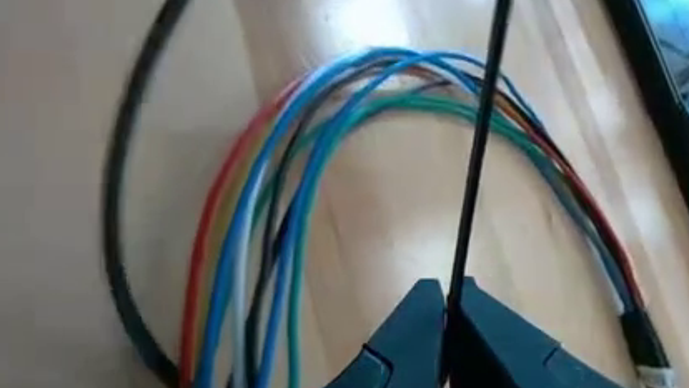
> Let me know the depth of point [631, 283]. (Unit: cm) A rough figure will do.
Approx. 24 centimetres
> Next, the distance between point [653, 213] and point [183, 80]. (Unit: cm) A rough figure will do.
Approx. 29 centimetres
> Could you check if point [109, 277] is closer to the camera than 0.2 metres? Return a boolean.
True
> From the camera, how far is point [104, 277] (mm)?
Approx. 103 millimetres
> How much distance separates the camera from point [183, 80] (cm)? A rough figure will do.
Approx. 12 centimetres
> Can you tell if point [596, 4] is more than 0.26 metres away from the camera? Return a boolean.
True
